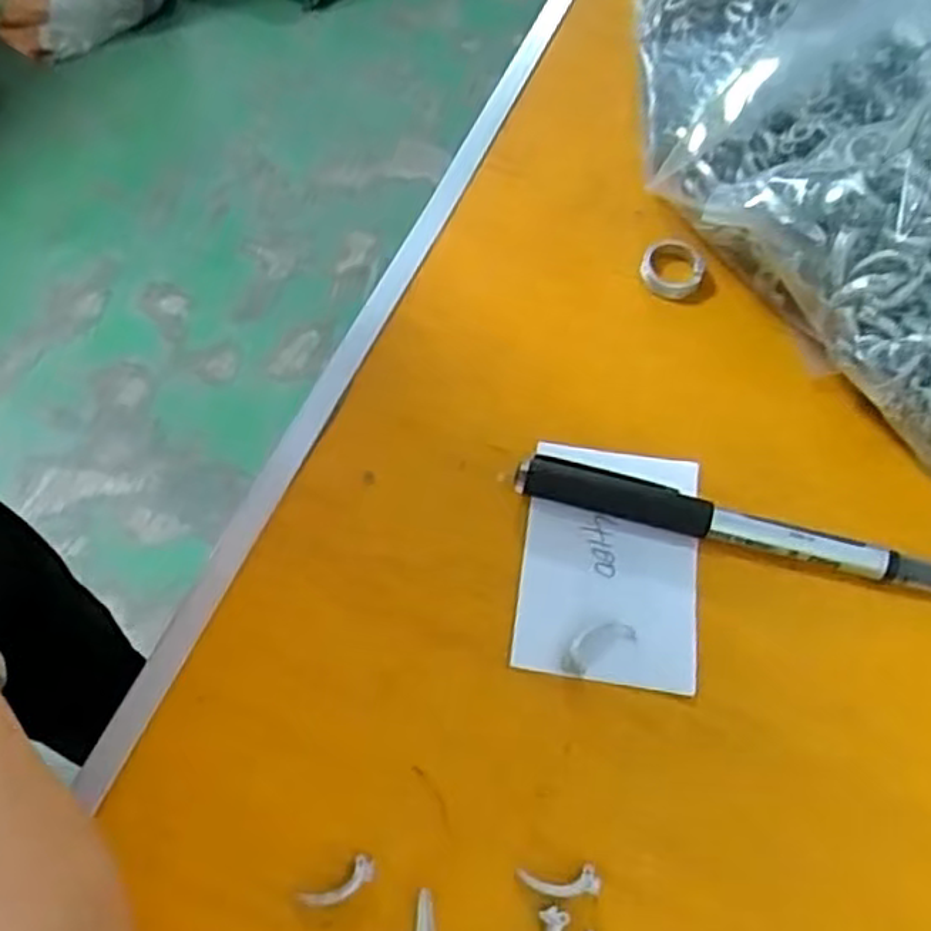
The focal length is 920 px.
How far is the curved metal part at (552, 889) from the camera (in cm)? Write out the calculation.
Endpoints: (524, 885), (601, 878)
Real span ≈ 2.0 cm
Span in the image = sqrt((601 - 524)^2 + (885 - 878)^2) = 77 px
Depth = focal length * real span / span in the image = 920 * 2.0 / 77 = 23.9 cm
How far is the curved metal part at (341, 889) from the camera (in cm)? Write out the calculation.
Endpoints: (305, 905), (373, 860)
Real span ≈ 2.1 cm
Span in the image = sqrt((373 - 305)^2 + (905 - 860)^2) = 82 px
Depth = focal length * real span / span in the image = 920 * 2.1 / 82 = 23.6 cm
